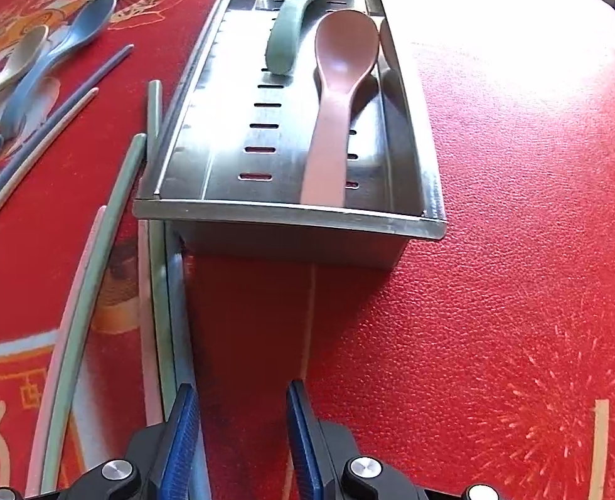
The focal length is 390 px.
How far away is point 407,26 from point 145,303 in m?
0.245

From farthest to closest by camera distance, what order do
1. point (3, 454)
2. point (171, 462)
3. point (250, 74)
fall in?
point (250, 74) → point (3, 454) → point (171, 462)

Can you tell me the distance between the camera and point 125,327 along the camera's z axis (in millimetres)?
137

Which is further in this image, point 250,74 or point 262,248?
point 250,74

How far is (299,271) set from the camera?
149 mm

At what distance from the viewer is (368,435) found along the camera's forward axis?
121 millimetres

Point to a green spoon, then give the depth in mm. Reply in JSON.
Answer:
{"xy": [295, 7], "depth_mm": 206}

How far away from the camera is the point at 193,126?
0.146m

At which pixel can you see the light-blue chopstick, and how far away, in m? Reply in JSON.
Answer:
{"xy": [205, 484], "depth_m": 0.110}

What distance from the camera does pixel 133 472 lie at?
65 millimetres

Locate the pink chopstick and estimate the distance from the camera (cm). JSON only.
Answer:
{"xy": [158, 403], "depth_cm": 12.1}

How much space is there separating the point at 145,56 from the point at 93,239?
14.5cm

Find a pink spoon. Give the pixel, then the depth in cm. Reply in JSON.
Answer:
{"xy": [336, 95], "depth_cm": 16.7}

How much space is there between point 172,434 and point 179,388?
0.128 feet

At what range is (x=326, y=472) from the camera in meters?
0.073

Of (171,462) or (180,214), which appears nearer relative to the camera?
(171,462)

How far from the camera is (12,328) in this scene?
13.5 cm

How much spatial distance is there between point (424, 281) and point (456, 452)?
6.6 cm

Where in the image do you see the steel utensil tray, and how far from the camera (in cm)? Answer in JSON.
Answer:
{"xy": [289, 214], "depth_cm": 11.3}

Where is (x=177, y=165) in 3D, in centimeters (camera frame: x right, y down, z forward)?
(-4.5, -3.1, 13.1)

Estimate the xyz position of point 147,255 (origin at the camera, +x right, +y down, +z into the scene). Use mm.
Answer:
(-64, 1, 147)

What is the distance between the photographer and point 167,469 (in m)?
0.071
